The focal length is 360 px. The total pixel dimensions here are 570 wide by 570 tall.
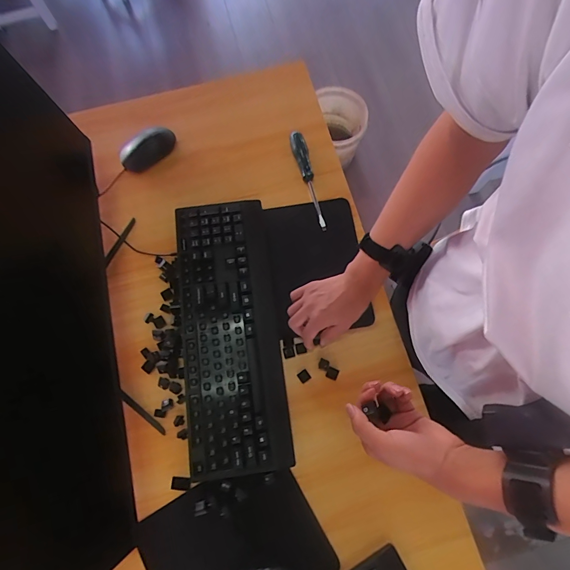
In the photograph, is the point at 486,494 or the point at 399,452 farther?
the point at 399,452

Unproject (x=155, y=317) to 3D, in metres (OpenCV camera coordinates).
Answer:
(-0.216, 0.054, 0.602)

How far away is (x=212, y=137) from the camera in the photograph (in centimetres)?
70.1

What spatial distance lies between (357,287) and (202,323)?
0.837 ft

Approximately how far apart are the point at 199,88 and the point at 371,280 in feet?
1.700

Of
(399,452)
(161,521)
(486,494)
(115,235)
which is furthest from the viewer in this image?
(115,235)

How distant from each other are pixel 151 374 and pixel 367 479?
1.202 ft

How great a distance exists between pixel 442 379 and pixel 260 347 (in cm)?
26.6

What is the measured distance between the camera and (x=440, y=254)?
1.554 feet

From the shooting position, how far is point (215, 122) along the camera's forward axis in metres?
0.696

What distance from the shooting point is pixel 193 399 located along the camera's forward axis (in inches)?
21.71

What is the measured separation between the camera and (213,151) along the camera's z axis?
2.295 ft

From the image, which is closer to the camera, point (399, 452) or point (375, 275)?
point (399, 452)

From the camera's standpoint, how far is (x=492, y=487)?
317 millimetres

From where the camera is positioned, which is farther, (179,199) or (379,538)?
(179,199)

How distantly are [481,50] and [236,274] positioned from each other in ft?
1.398

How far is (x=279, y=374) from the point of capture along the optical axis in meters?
0.573

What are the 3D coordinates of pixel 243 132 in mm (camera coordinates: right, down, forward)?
(-80, -290, 690)

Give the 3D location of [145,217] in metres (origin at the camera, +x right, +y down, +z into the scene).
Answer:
(-0.252, -0.122, 0.651)

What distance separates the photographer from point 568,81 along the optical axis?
213 millimetres

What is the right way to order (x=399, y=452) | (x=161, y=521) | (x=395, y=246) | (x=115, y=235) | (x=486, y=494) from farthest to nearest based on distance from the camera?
(x=115, y=235) → (x=161, y=521) → (x=395, y=246) → (x=399, y=452) → (x=486, y=494)

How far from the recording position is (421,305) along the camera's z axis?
47.2 centimetres
